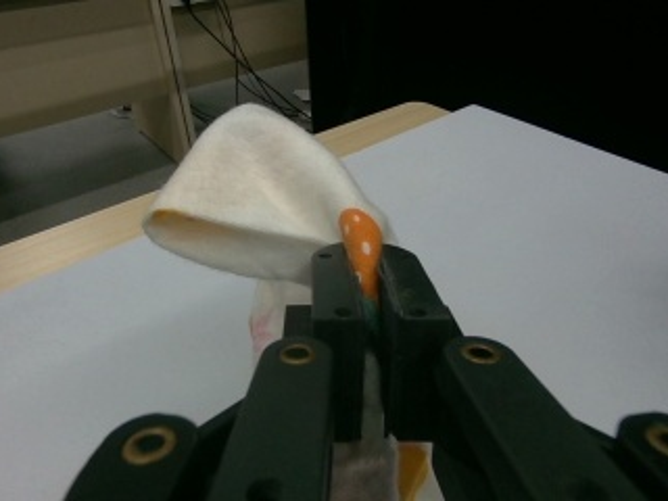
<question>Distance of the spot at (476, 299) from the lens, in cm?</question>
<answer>32.5</answer>
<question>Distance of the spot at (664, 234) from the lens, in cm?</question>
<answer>38.4</answer>
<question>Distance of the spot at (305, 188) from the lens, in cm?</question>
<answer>13.8</answer>
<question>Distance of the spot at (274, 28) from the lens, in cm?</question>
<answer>168.7</answer>
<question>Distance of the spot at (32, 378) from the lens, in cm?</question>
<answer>27.2</answer>
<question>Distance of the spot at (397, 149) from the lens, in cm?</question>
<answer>51.1</answer>
